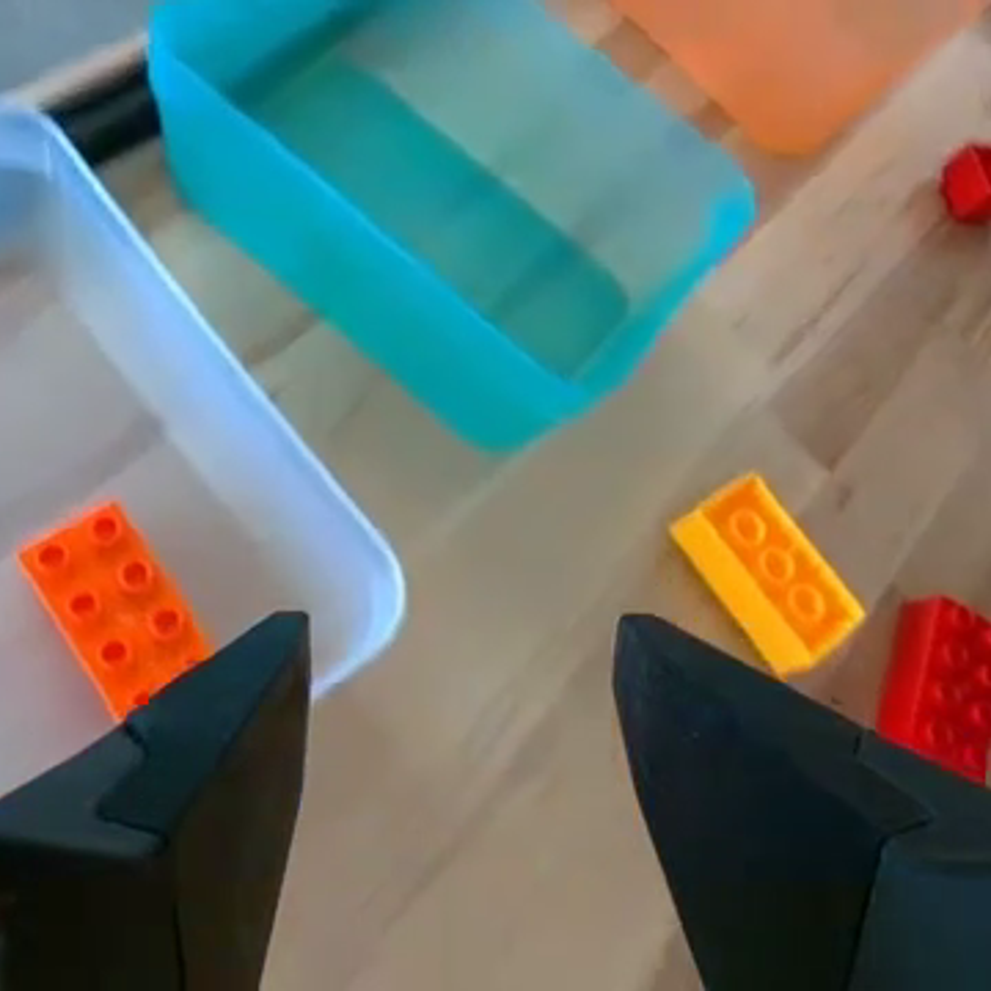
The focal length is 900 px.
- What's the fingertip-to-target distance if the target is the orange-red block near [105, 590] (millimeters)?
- 165 mm, roughly.
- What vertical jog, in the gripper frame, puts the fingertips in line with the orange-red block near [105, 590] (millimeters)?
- The TCP, moving up or down in gripper coordinates to center on the orange-red block near [105, 590], needs to go 52 mm down.
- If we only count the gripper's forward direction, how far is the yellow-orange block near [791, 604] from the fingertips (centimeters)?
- 18.2 cm forward.
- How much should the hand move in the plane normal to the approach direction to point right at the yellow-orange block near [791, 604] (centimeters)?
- It's 12.6 cm to the right and 8.2 cm down.
